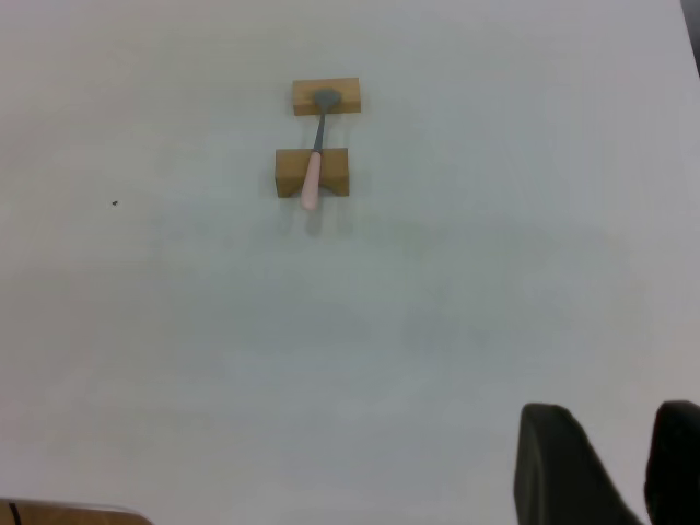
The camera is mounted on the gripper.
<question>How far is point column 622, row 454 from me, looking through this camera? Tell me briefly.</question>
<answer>18.0 inches, roughly.</answer>
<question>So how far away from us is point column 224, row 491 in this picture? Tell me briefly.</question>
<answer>Depth: 17.6 inches.</answer>
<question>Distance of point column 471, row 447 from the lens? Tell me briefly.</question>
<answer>Estimated at 18.1 inches.</answer>
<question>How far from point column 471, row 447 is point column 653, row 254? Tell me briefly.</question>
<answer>I get 8.5 inches.</answer>
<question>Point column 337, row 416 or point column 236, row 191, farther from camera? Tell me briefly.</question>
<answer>Point column 236, row 191 lies farther out.</answer>
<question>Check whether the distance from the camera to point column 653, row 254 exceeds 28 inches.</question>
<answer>no</answer>
